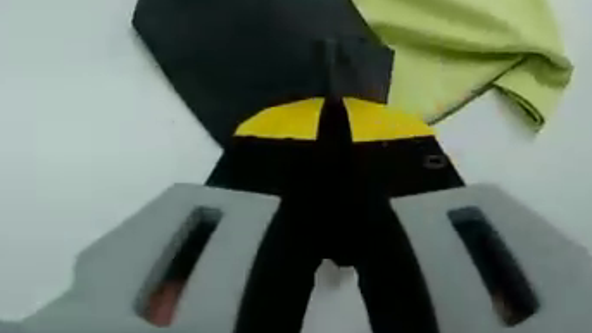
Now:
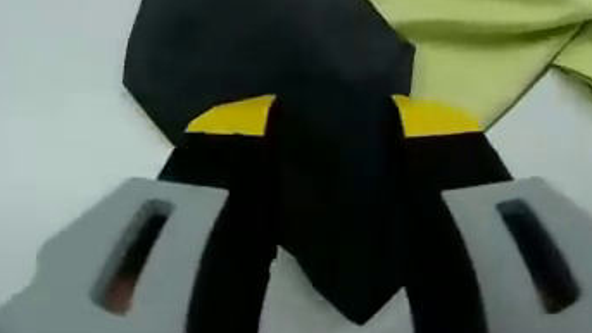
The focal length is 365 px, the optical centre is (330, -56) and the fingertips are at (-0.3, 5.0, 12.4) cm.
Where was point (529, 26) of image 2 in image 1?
[478, 48]
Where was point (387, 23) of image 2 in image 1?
[365, 22]
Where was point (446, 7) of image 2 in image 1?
[412, 18]
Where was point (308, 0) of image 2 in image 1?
out of view
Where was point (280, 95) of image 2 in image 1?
[273, 77]
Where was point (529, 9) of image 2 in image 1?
[480, 34]
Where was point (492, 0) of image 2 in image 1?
[451, 21]
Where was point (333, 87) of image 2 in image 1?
[314, 72]
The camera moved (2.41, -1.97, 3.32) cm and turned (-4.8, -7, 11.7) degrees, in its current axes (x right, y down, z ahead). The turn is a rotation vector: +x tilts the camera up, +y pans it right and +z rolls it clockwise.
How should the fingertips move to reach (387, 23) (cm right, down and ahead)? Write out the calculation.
In image 1: (365, 22)
Lens distortion: small
Corrected for the turn = (365, 22) rotated by (4.8, 7, -11.7) degrees = (422, -21)
Shift in y = -21 − 23 = -44 px
Pixels from centre = -21 − (-56) = 35 px
Depth = (focal length × move down − pixels from centre × move ahead) ÷ shift = (365 × (-1.97) − 35 × 3.32) ÷ (-44) = (-719.05 − 116.2) ÷ (-44) = -835.25 ÷ (-44) = 19.0 cm
Right of the camera = (x − centre x) × depth ÷ focal length = (387 − 330) × 19.0 ÷ 365 = 3.0 cm
Down from the camera = (y − centre y) × depth ÷ focal length = (23 − (-56)) × 19.0 ÷ 365 = 4.1 cm
Offset = (right, down, depth) − fingertips = (3.0, 4.1, 19.0) − (-0.3, 5.0, 12.4) = (3.3, -0.9, 6.6) cm
Between the fingers? no
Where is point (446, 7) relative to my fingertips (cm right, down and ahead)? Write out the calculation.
In image 1: (412, 18)
Lens distortion: small
Corrected for the turn = (412, 18) rotated by (4.8, 7, -11.7) degrees = (470, -34)
Shift in y = -34 − 7 = -41 px
Pixels from centre = -34 − (-56) = 22 px
Depth = (focal length × move down − pixels from centre × move ahead) ÷ shift = (365 × (-1.97) − 22 × 3.32) ÷ (-41) = (-719.05 − 73.04) ÷ (-41) = -792.09 ÷ (-41) = 19.3 cm
Right of the camera ≈ 6.4 cm
Down from the camera ≈ 3.5 cm
Offset = (right, down, depth) − fingertips = (6.4, 3.5, 19.3) − (-0.3, 5.0, 12.4) = (6.7, -1.5, 6.9) cm
Between the fingers? no
